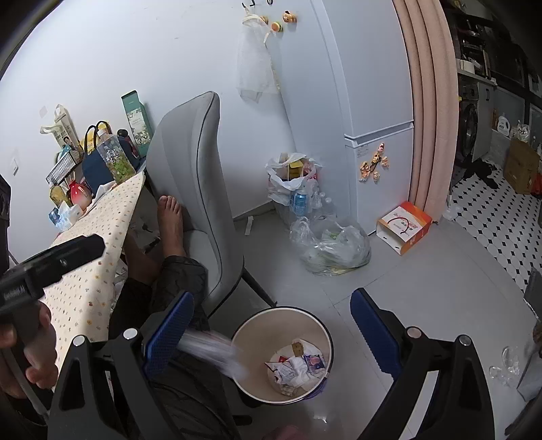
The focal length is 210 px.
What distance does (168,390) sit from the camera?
22.8 centimetres

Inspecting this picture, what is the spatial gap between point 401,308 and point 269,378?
62.3 cm

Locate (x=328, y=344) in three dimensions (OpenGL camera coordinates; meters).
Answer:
(0.123, -0.242, -0.393)

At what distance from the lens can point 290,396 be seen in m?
0.481

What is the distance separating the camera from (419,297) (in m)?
0.740

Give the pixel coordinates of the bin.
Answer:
[264,328]

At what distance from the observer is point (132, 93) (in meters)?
0.658

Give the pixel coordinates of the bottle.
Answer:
[210, 350]

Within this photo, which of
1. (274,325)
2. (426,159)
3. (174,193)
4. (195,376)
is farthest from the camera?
(426,159)

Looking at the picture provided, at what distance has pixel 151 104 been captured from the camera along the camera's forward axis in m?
0.782

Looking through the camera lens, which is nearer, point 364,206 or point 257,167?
point 364,206

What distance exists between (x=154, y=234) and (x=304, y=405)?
4.099ft

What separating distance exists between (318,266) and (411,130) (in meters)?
0.834

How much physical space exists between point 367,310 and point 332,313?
84.0 centimetres

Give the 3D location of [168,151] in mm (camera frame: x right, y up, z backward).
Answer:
(-361, 285, -631)

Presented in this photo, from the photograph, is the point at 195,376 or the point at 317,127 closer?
the point at 195,376

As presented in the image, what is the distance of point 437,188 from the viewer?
31.55 inches

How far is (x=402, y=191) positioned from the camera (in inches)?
38.07

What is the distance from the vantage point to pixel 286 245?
1195mm
